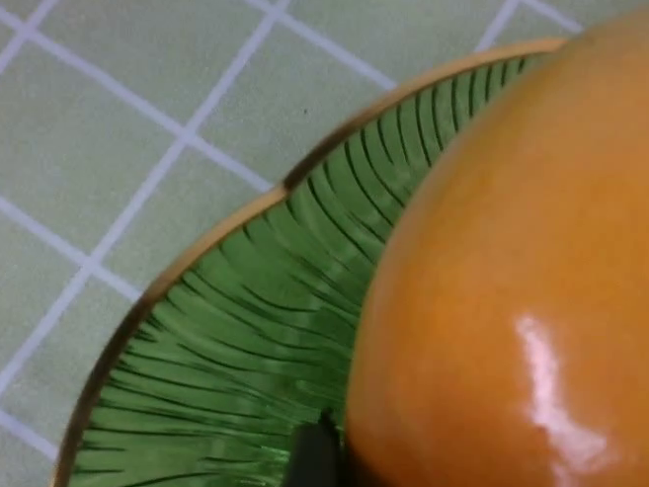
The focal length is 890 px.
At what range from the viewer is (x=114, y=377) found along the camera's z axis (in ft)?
0.539

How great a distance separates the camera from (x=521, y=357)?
9.2 cm

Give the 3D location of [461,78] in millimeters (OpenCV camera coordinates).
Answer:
(28, -34, 189)

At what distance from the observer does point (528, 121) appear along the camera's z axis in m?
0.103

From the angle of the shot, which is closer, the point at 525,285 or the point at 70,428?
the point at 525,285

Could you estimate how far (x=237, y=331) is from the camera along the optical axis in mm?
191

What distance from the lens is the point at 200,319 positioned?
18.0cm

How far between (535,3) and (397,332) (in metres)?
0.160

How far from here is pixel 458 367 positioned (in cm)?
9.5

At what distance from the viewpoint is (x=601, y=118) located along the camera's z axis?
9.9cm

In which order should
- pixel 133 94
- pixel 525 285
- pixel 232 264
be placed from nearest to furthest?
pixel 525 285, pixel 232 264, pixel 133 94

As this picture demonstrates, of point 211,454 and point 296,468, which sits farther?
point 211,454

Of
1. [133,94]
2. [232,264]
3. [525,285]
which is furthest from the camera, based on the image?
[133,94]

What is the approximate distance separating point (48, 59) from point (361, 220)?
89 mm

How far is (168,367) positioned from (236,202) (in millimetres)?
53

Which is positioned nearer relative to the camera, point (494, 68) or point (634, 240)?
point (634, 240)

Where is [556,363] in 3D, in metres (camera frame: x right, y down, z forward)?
(0.023, 0.012, 0.091)

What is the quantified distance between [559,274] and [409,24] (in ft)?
0.497

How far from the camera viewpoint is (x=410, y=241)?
0.350ft

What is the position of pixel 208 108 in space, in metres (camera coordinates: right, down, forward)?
(-0.029, -0.034, 0.221)

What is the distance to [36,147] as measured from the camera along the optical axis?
8.41 inches

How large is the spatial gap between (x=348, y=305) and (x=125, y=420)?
6.0 centimetres

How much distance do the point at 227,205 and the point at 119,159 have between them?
0.095 ft
